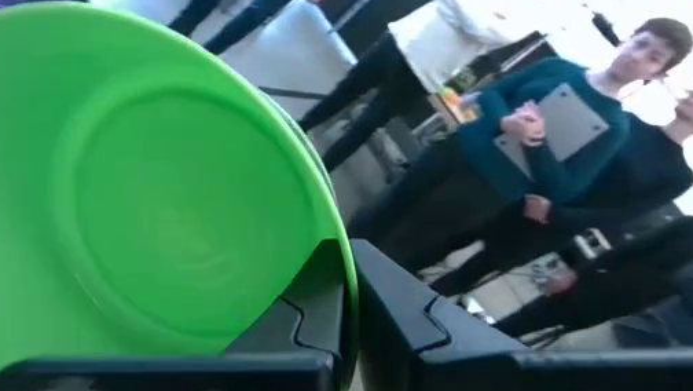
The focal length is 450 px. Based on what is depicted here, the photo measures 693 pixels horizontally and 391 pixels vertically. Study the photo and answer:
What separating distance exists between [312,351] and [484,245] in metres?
2.353

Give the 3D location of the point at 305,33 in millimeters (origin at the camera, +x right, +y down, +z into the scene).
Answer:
(-422, -1654, 4522)

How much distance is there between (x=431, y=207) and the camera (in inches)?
78.86

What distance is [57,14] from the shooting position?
9.2 centimetres

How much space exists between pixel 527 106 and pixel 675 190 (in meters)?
0.844

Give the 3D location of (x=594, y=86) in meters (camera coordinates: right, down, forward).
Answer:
(0.921, -0.408, 1.722)

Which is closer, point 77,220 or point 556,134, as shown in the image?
point 77,220

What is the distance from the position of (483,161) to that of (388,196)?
508 millimetres

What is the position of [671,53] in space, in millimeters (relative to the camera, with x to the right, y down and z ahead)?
(1148, -505, 1652)

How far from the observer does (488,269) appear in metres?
2.335

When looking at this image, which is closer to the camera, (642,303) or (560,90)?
(560,90)

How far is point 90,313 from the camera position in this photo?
13.8 cm

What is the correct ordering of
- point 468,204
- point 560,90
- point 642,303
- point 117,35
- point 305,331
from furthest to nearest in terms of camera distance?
point 642,303, point 468,204, point 560,90, point 117,35, point 305,331

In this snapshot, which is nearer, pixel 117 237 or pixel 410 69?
pixel 117 237

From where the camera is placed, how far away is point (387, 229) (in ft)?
7.148

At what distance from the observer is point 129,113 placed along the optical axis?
0.123 metres

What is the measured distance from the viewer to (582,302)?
2332 millimetres

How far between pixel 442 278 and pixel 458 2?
1.413 metres

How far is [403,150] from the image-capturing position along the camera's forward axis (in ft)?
10.934

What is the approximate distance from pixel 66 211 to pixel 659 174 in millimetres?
2300

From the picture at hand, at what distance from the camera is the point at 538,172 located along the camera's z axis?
176.4 cm

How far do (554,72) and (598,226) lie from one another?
753 mm

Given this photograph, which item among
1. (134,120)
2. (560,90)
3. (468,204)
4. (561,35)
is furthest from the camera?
(561,35)
